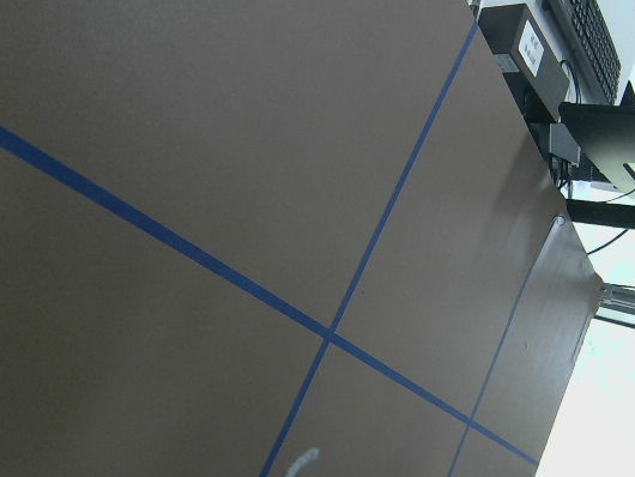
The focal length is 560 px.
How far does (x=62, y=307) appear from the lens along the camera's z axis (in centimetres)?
35.2

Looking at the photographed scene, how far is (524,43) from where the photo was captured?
820 millimetres

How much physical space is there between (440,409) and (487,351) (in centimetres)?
13.2

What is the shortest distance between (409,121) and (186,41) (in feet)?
0.909

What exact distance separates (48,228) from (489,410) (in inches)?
29.54

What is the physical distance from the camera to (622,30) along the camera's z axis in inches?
51.52

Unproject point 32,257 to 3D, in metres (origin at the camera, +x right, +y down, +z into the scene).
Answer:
(-0.170, 0.011, 0.333)

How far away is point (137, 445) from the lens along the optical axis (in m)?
0.410

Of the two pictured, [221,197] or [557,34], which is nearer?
[221,197]

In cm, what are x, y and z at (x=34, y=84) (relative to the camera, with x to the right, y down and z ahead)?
(-16.1, -8.8, 31.8)

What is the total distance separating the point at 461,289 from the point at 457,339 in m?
0.071

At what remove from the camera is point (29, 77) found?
1.034ft

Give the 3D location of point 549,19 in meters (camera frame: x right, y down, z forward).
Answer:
(0.418, -0.394, 1.007)

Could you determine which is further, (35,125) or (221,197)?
(221,197)

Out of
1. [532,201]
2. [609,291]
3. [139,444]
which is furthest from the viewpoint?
[609,291]

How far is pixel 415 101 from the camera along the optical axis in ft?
1.933

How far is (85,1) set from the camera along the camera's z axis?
0.331 metres

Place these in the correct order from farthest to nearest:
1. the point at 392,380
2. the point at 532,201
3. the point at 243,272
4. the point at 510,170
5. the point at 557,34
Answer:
the point at 557,34
the point at 532,201
the point at 510,170
the point at 392,380
the point at 243,272

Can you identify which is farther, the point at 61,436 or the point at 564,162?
the point at 564,162

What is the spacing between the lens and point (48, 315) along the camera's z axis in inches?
13.61

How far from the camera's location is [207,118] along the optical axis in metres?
0.406

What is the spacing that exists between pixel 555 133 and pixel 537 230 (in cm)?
21.2

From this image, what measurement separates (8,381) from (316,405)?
0.302 metres
